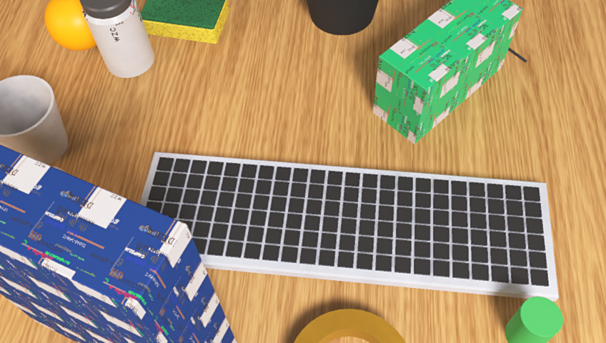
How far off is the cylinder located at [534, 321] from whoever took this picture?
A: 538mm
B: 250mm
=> A
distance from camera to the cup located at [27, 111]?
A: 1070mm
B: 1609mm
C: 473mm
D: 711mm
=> D
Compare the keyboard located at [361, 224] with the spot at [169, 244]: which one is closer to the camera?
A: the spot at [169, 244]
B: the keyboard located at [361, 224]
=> A
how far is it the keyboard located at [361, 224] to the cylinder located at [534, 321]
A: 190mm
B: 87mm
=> A
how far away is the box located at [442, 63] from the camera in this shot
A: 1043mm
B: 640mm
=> B
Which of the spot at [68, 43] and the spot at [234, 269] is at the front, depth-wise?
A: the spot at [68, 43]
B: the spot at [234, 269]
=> B
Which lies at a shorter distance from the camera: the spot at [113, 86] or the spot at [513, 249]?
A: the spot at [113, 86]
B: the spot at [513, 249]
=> B
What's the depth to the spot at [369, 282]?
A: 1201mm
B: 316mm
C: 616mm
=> C
